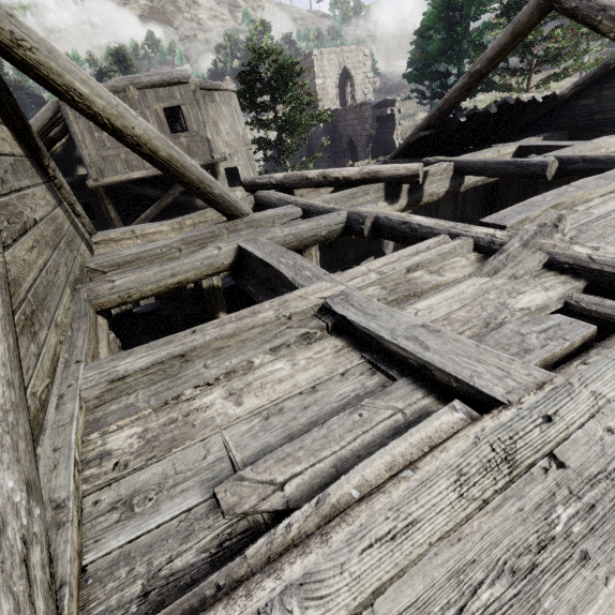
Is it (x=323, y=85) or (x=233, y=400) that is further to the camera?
(x=323, y=85)

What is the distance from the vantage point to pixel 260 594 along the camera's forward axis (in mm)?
1222

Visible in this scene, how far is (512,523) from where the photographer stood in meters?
1.33

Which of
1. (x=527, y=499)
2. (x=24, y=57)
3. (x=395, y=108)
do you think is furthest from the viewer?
(x=395, y=108)

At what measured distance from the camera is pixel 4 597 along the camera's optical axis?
101 centimetres

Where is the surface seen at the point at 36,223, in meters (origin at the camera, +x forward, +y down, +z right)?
(3.70, -0.94, -3.03)

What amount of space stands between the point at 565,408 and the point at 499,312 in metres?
1.30

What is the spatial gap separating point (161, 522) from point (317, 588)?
94 cm

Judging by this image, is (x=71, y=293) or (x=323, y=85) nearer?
(x=71, y=293)

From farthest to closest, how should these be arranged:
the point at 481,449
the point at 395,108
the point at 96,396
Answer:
1. the point at 395,108
2. the point at 96,396
3. the point at 481,449

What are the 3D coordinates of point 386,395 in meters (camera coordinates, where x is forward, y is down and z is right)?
(2.21, 0.56, 0.49)

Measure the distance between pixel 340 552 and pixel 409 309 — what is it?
7.40 ft

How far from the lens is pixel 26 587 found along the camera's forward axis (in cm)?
107

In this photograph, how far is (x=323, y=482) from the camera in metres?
1.74

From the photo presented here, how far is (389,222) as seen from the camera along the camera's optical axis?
520 centimetres

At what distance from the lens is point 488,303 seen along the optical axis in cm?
302

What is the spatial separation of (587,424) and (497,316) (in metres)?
1.31

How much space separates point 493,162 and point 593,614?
9.01 m

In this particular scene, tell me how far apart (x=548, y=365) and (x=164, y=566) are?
2499mm

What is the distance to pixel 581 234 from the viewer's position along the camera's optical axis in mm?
3870

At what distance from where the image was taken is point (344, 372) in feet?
8.37

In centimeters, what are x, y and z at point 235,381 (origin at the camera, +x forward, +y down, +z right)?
(259, 56, -55)

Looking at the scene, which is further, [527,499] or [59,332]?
[59,332]
